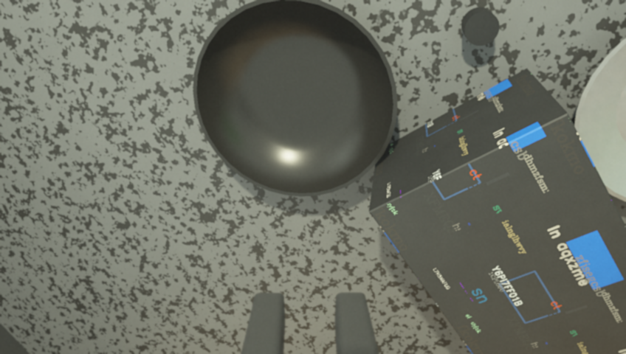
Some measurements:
Q: depth from camera for the cap located at (480, 26)
(in cm) Format: JSON
A: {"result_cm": 30.5}
Q: How far is the bowl located at (294, 96) from me, looking through this camera? (in cm) Format: JSON
A: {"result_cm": 36.9}
Q: Any idea how far point (283, 154) is from the bowl located at (294, 96)? (in cm) Format: JSON
A: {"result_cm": 5.0}
Q: what depth is point (130, 71) at
(in cm) Format: JSON
A: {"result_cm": 38.9}
Q: Need depth of the box located at (508, 225) from the camera. (in cm) Format: JSON
A: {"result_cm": 28.5}
